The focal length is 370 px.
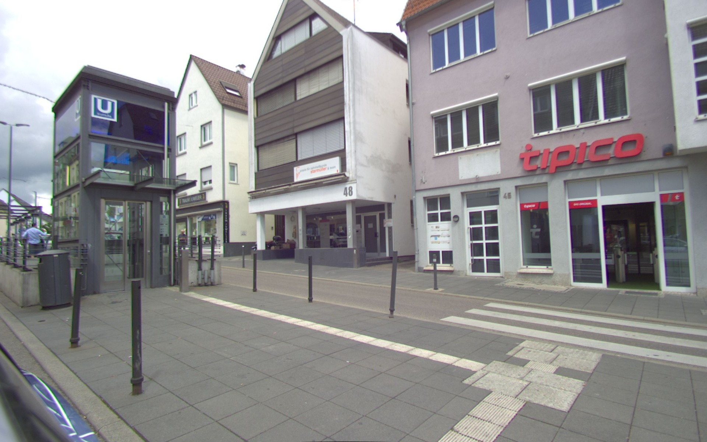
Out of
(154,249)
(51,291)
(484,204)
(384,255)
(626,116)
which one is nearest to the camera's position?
(51,291)

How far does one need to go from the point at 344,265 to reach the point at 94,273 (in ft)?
31.2

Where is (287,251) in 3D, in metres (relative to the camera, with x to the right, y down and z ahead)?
(-3.48, 1.74, 21.19)

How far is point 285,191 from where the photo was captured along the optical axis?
61.5 ft

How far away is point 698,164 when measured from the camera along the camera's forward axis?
28.4ft

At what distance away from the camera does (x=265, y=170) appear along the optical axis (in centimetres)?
1974

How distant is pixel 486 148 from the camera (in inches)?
470

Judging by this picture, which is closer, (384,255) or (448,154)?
(448,154)

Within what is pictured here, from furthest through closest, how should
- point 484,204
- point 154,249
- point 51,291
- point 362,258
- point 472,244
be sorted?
1. point 362,258
2. point 484,204
3. point 472,244
4. point 154,249
5. point 51,291

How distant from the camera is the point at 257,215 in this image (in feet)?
67.1

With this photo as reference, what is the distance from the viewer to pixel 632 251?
42.5 ft

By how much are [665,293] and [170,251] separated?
12.2m

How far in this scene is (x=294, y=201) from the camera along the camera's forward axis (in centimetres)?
1811

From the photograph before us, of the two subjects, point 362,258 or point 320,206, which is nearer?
point 362,258

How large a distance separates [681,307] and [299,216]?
57.8 feet

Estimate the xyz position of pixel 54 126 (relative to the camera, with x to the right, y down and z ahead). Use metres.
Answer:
(-7.94, -2.45, 9.93)

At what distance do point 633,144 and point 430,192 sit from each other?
19.2 ft

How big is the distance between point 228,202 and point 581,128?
18814 mm

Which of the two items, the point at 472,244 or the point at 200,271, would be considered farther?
the point at 472,244

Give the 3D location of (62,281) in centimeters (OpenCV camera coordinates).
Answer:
(-529, 112, 682)

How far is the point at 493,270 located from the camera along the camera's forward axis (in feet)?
38.9

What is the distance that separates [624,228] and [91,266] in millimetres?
16350

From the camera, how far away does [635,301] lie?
319 inches
